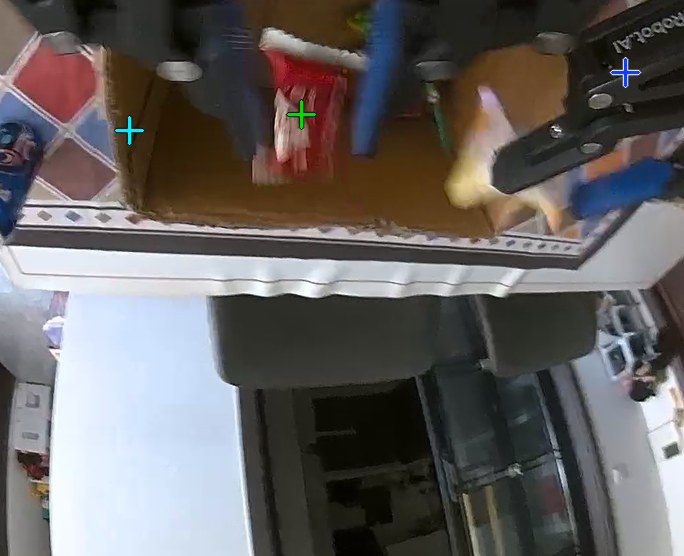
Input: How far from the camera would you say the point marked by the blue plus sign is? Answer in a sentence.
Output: The camera is separated from the point marked by the blue plus sign by 71 millimeters.
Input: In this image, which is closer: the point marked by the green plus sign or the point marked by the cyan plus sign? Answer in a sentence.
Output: Of the point marked by the cyan plus sign and the point marked by the green plus sign, the one nearer the lens is the point marked by the green plus sign.
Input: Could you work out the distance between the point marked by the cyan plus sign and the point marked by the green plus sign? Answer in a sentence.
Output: Taking depth into account, the point marked by the cyan plus sign and the point marked by the green plus sign are 116 millimeters apart.
